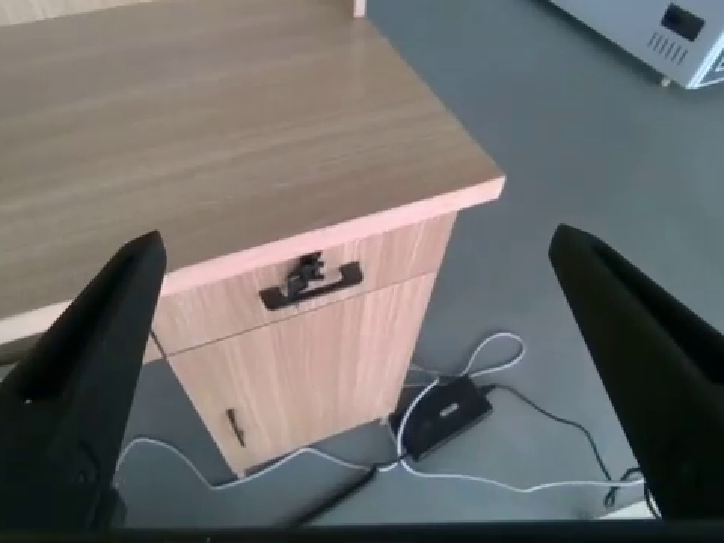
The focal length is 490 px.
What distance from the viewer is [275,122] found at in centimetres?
51.8

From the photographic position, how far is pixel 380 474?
107.0 cm

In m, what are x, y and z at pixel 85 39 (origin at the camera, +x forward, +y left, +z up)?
(0.575, 0.341, 0.286)

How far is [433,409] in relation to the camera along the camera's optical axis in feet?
3.733

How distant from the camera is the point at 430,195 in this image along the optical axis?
47.6cm

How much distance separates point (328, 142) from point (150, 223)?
196 millimetres

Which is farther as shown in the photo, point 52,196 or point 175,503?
point 175,503

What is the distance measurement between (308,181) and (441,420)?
0.811 metres

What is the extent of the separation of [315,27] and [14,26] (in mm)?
379

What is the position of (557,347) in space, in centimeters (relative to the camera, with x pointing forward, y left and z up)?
(126.9, -48.1, -18.8)

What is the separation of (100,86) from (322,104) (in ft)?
0.824

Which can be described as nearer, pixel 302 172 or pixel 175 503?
pixel 302 172

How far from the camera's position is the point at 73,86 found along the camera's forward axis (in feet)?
1.714

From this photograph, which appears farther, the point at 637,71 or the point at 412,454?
the point at 637,71

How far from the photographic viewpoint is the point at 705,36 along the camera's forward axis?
175.1 cm

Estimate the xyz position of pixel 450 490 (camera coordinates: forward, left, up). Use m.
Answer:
(1.058, -0.184, -0.461)

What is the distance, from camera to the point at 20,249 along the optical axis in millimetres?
393

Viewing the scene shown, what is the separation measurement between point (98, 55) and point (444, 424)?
0.962 metres

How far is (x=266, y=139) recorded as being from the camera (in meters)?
0.501

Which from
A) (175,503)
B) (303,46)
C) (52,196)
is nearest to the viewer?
(52,196)

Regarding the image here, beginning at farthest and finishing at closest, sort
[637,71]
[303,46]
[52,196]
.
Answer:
[637,71], [303,46], [52,196]

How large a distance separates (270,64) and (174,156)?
185 millimetres

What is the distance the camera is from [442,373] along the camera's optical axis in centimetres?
118.4
